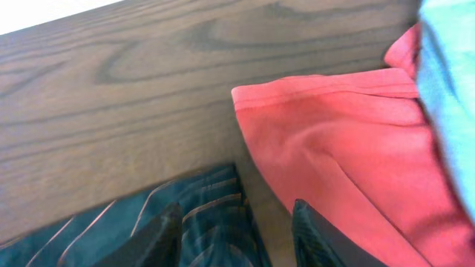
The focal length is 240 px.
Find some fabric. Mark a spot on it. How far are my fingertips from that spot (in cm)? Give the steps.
Where the fingertips would meet: at (234, 220), depth ≈ 9.5 cm
Fabric: at (338, 134), depth ≈ 16.0 cm
Ahead = object depth - fingertip depth = 16.0 - 9.5 = 6.5 cm
Right of the fingertips ≈ 6.9 cm
Down from the fingertips ≈ -3.3 cm
Distance = sqrt(ahead^2 + right^2 + down^2) = sqrt(6.5^2 + 6.9^2 + (-3.3)^2) = 10.0 cm
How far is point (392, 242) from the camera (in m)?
0.13
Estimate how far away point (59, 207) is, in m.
0.17
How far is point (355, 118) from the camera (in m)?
0.16
